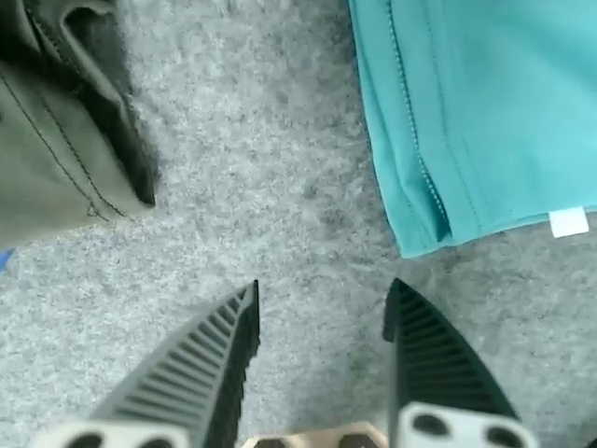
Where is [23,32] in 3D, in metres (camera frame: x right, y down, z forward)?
(-0.080, -0.057, 0.127)

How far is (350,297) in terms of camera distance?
201mm

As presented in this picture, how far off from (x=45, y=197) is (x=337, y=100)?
0.353 feet

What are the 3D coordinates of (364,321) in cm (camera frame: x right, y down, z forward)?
(3.6, 4.8, 20.7)

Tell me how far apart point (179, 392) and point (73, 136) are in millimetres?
95

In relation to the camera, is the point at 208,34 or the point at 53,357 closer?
the point at 208,34

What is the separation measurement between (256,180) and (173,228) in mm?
42

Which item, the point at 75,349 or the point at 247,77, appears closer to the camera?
the point at 247,77

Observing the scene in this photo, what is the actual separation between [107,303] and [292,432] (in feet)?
0.42

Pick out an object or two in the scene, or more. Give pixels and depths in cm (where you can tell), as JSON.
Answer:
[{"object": "small white tag", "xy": [568, 221]}, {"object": "crumpled olive shirt", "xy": [57, 120], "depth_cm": 13.5}]

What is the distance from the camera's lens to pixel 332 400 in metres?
0.23

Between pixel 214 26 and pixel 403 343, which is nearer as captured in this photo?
pixel 403 343

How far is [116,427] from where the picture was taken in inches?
2.87

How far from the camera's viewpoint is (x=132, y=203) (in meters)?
0.16

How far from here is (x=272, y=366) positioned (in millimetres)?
216

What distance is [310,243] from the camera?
187mm

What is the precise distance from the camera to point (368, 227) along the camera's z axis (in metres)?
0.18

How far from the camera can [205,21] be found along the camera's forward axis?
5.51 inches
